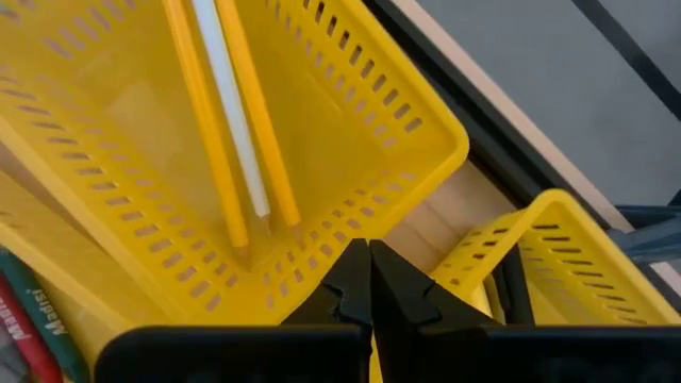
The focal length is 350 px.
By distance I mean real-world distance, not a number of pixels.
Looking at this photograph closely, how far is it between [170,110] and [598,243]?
18.6 centimetres

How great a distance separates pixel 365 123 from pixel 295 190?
0.150 feet

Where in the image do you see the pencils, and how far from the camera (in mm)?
(279, 181), 143 mm

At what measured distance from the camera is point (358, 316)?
0.061 m

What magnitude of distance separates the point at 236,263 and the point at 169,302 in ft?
0.161

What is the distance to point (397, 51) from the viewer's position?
0.123 metres

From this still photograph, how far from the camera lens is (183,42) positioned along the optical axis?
0.402 feet

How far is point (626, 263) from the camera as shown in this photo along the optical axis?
13.1 centimetres

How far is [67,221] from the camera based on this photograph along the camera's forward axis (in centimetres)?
14.7

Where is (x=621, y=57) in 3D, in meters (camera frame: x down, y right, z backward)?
(-0.393, 0.825, -0.996)

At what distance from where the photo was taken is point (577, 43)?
0.979 m

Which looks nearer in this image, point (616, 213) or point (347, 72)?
point (347, 72)

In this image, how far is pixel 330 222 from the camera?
15.3 centimetres

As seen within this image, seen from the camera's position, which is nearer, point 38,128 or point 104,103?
point 38,128

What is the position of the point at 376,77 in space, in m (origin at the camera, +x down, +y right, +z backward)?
(-0.045, 0.015, -0.135)

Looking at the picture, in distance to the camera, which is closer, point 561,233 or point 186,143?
point 561,233

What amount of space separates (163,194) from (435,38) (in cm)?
15.3

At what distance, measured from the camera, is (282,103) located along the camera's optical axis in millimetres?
167
